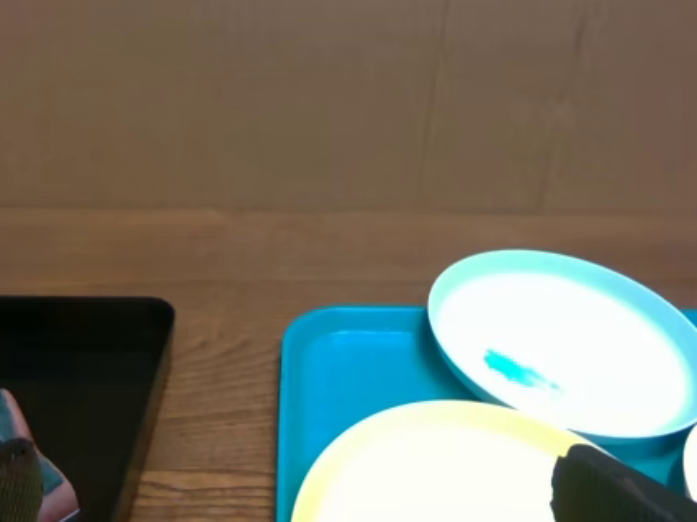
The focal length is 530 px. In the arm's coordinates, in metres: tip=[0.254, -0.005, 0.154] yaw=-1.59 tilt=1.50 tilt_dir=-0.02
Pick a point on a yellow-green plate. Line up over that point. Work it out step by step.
Yellow-green plate: at (431, 493)
Spot straight below the gripper: below the image
Offset right in the image ≈ 0.077 m
Offset up in the image ≈ 0.123 m
Image right, in the arm's axes = (cos(yaw), sin(yaw)) = (cos(-1.59), sin(-1.59)) = (-0.019, -1.000)
Image up, in the arm's axes = (-sin(yaw), cos(yaw)) = (1.000, -0.019)
Move = offset right * image right + offset up * image up = 0.077 * (-0.019, -1.000) + 0.123 * (1.000, -0.019) = (0.122, -0.079) m
Target = tip + move = (0.254, -0.005) + (0.122, -0.079) = (0.376, -0.084) m
Length of the move = sqrt(0.122^2 + (-0.079)^2) = 0.145 m
Lined up before the move (within 0.02 m)? 0.145 >= 0.02, so no
